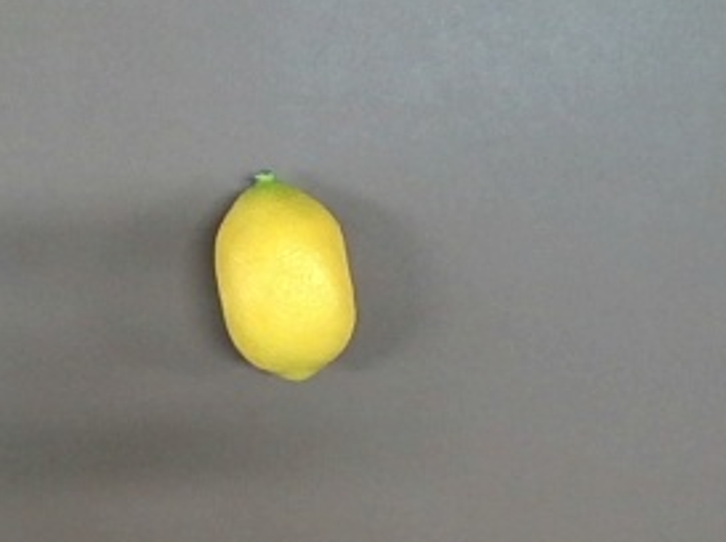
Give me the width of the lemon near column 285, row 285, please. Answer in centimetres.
Approximately 5.8 cm.
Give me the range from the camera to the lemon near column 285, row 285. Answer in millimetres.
I'd estimate 445 mm.
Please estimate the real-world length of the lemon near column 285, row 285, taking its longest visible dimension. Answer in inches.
I make the lemon near column 285, row 285 about 3.7 in.
